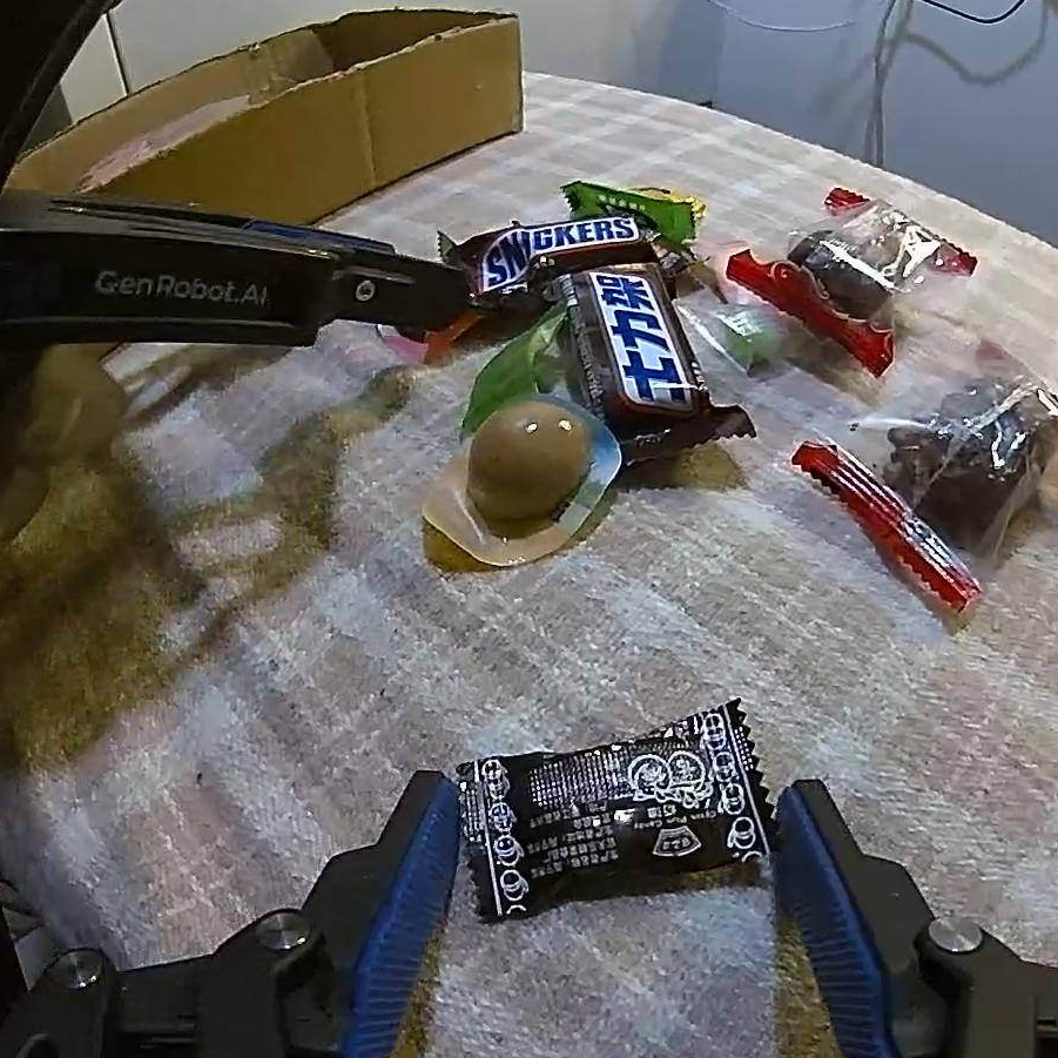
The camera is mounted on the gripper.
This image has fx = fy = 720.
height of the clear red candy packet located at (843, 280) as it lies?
It stands 32 millimeters high.
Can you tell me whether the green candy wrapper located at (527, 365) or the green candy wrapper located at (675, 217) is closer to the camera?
The green candy wrapper located at (527, 365) sits closer.
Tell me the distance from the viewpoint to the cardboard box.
Somewhere near 208 millimeters.
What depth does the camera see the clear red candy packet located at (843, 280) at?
I'd say 179 millimeters.
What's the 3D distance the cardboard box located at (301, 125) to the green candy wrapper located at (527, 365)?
It comes to 161 millimeters.
